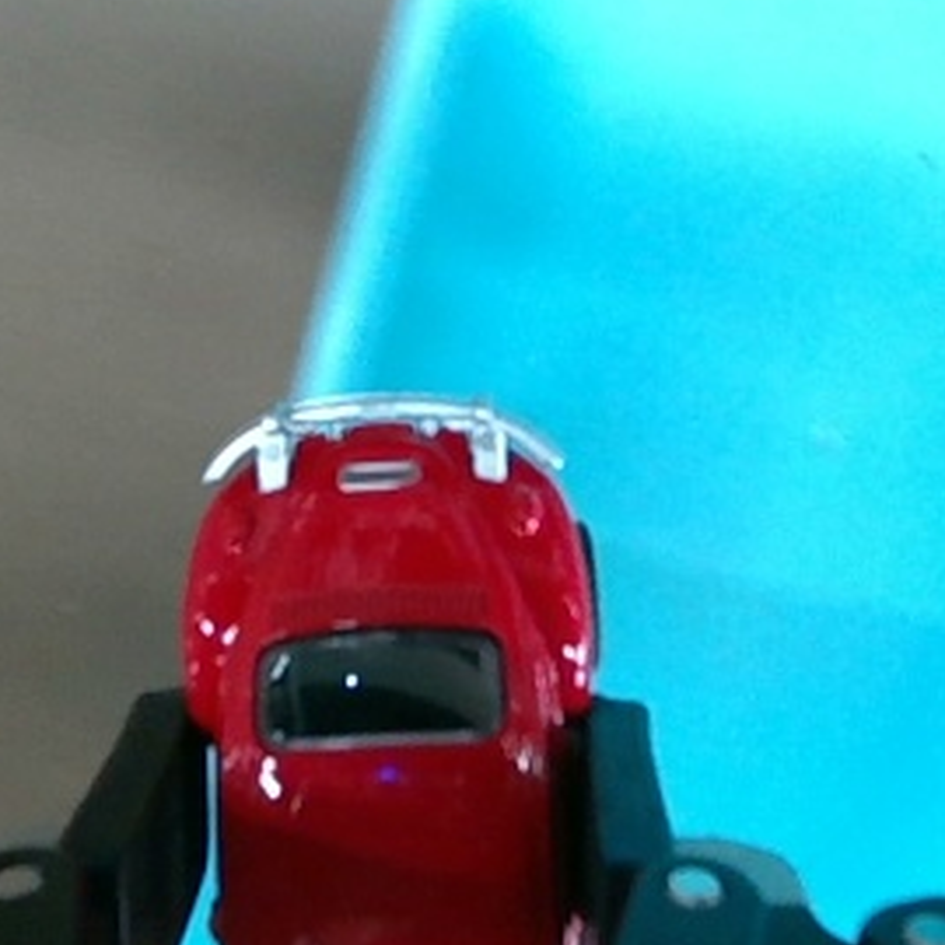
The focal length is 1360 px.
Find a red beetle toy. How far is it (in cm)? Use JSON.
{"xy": [390, 775], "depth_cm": 12.2}
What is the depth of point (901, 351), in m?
0.299
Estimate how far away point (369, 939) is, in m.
0.122
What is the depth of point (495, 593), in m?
0.131
